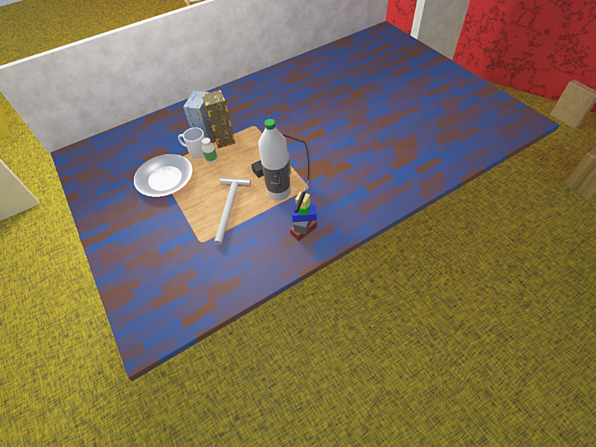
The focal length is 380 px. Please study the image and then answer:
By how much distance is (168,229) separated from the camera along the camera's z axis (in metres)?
1.307

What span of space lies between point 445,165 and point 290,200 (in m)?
0.593

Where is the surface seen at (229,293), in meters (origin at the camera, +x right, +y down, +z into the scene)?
(-0.208, 0.210, 1.154)

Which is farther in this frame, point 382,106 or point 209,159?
point 382,106

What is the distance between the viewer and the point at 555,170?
2.436m

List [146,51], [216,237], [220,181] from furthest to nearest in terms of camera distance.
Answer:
[146,51], [220,181], [216,237]

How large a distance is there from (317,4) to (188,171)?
40.79 inches

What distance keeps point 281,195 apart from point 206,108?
41.7 centimetres

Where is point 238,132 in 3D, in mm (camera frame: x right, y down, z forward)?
(-245, -374, 1583)

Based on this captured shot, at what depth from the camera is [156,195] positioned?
1.368m

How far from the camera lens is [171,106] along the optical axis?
1.712 metres

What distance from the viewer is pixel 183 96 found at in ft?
5.716

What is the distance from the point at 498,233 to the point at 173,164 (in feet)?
5.858

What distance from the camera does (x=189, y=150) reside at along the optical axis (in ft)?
4.836

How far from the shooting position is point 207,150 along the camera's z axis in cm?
142.7

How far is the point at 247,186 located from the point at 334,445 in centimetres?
113.1

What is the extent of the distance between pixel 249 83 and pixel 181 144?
493mm

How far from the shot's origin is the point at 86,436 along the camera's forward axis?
166.4 cm

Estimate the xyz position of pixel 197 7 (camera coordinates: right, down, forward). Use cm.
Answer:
(-39.9, -85.5, 151.2)

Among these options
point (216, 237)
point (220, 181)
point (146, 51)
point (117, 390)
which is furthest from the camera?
point (117, 390)

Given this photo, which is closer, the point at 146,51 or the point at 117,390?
the point at 146,51

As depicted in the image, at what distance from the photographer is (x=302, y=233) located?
1226mm
